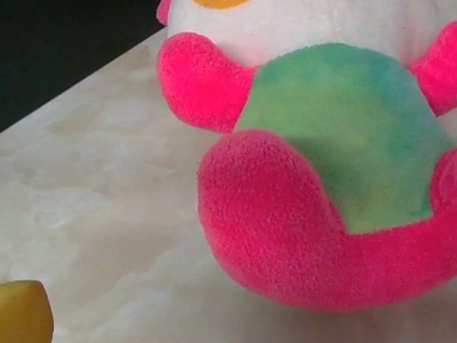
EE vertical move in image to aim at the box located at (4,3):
up
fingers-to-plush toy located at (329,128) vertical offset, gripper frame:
up: 0.2 cm
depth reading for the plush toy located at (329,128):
15.7 cm
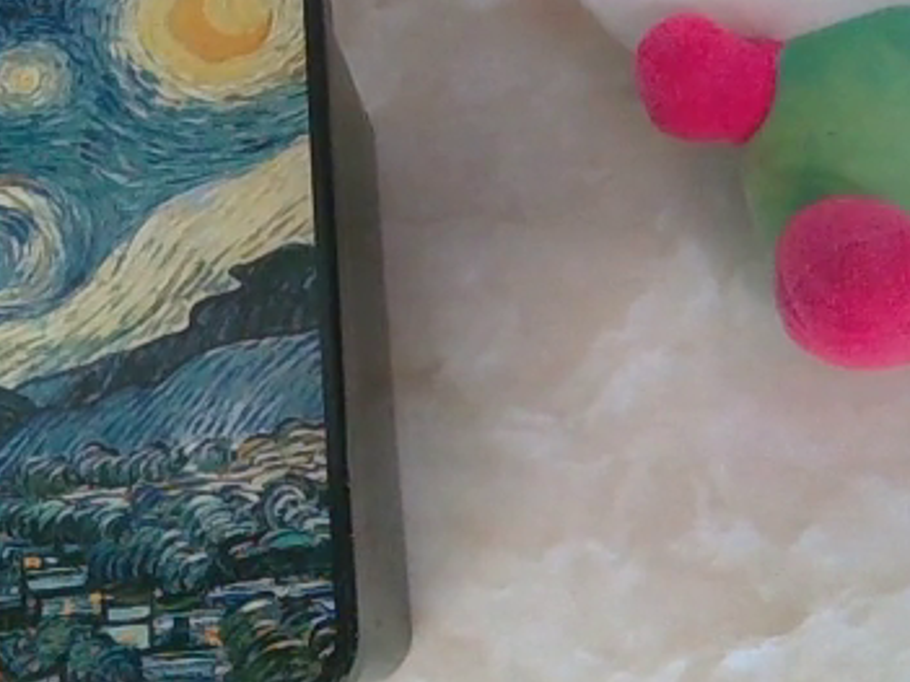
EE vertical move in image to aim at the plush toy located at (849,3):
up
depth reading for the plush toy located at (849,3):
25.5 cm
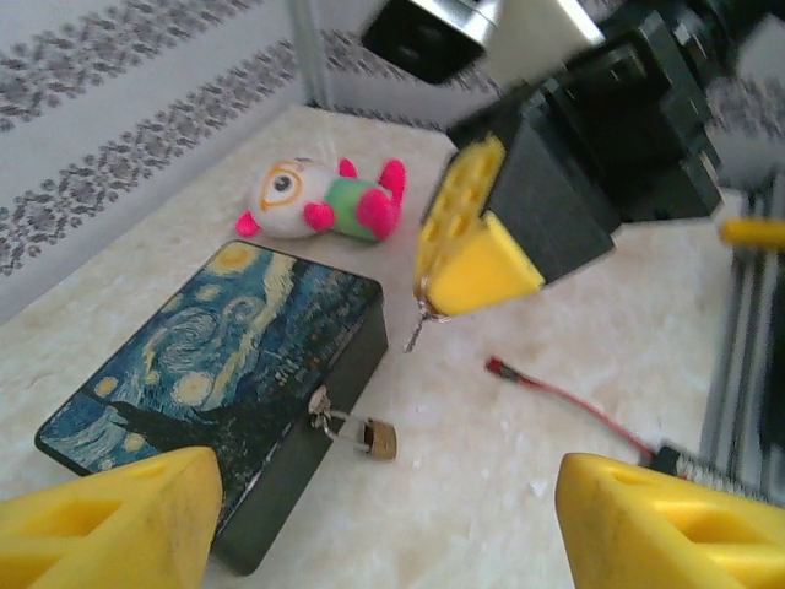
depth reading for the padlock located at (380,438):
39.6 cm
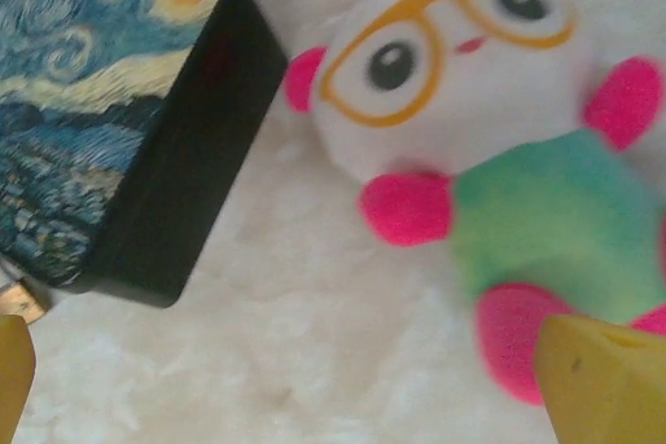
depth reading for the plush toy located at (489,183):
19.1 cm
